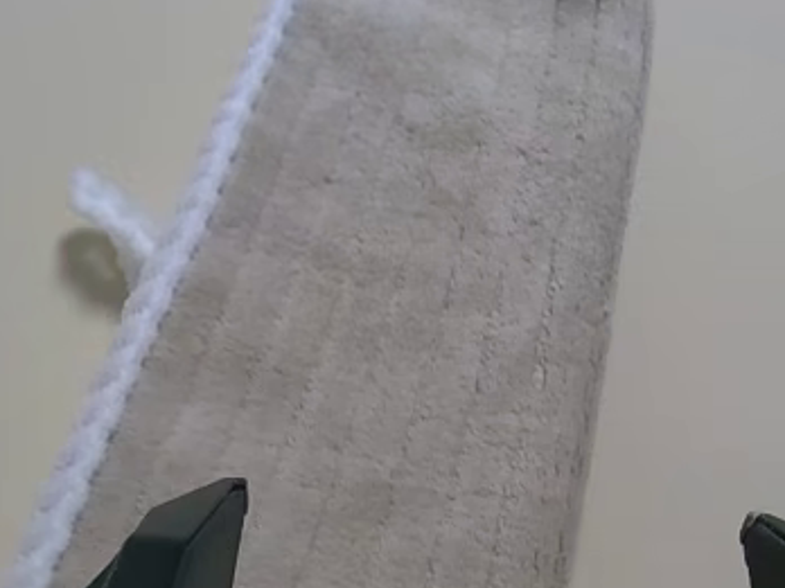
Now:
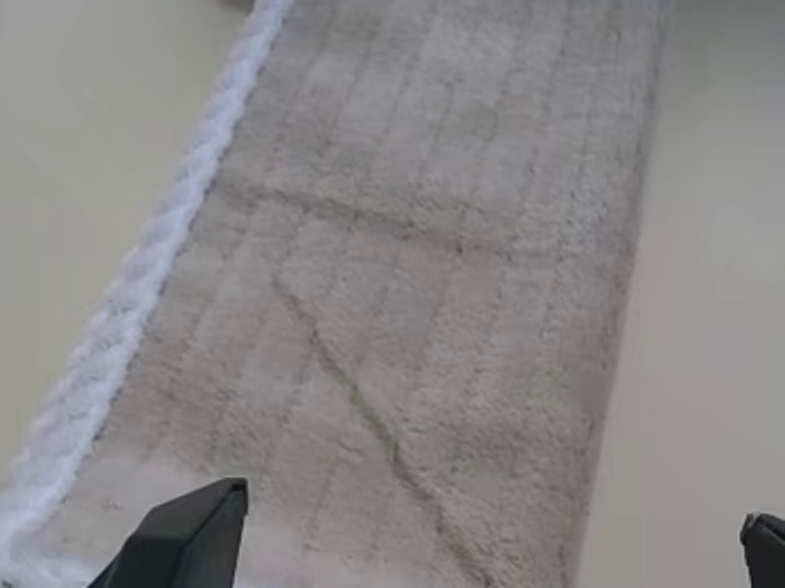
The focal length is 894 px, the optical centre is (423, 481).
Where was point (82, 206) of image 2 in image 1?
out of view
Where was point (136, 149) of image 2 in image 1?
out of view
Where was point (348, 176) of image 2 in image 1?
hidden
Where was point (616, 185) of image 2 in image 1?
[529, 585]
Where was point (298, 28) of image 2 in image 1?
[163, 367]
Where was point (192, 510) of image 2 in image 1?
on the gripper
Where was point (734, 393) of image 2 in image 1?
out of view
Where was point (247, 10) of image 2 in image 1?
[113, 319]
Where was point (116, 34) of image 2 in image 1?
out of view
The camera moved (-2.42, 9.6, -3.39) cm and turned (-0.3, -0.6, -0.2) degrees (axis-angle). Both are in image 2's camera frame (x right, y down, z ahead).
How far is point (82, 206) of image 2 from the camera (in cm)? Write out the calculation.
Same point in image 1: out of view, so can't triangulate
Depth by eye ≈ 22.4 cm
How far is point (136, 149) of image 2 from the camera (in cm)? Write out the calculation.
Same point in image 1: out of view, so can't triangulate
Depth by eye ≈ 23.3 cm
